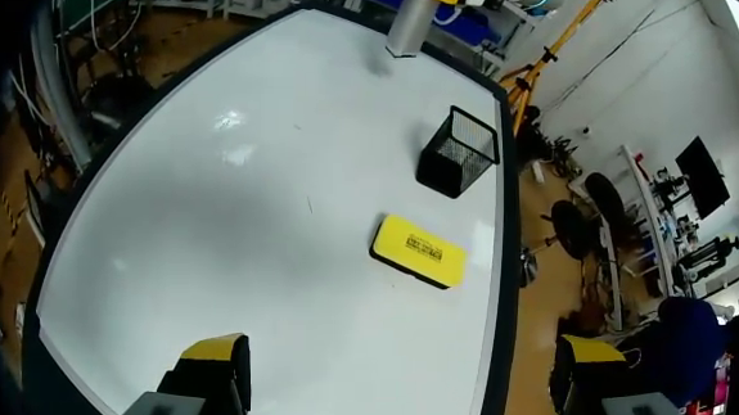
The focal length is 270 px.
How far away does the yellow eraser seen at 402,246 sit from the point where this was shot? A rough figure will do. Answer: Approximately 30 cm.
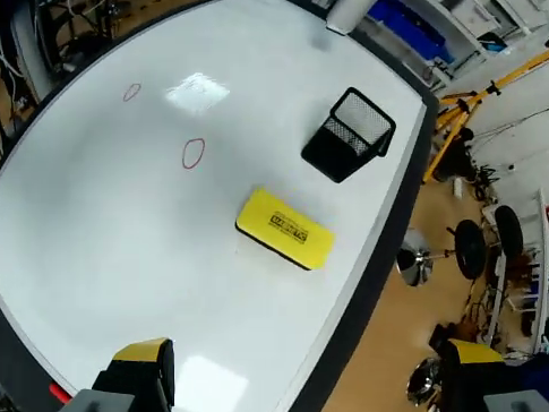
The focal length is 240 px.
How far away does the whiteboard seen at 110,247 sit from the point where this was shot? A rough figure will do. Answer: Approximately 20 cm.
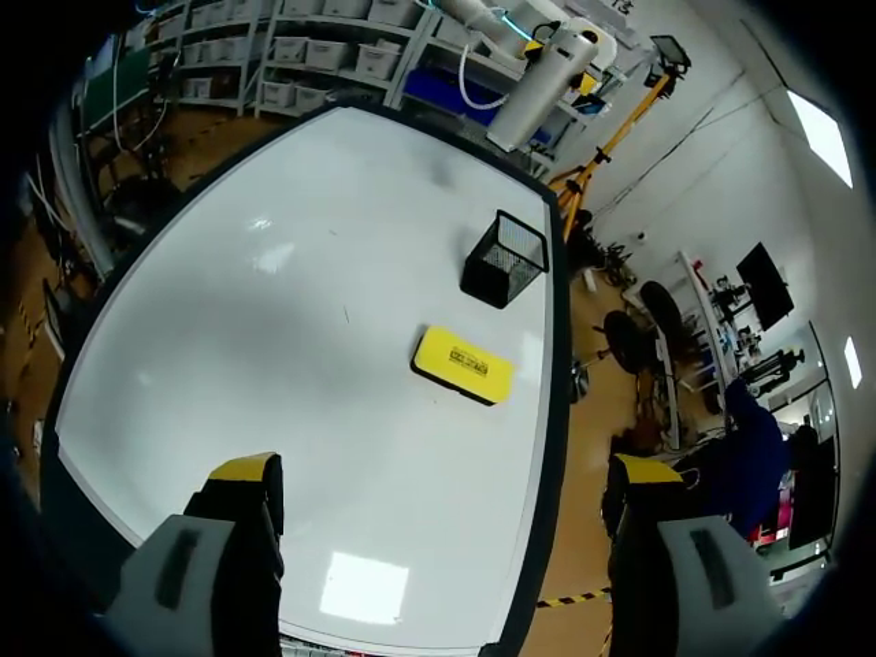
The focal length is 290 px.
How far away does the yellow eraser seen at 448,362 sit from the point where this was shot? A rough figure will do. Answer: Approximately 30 cm.
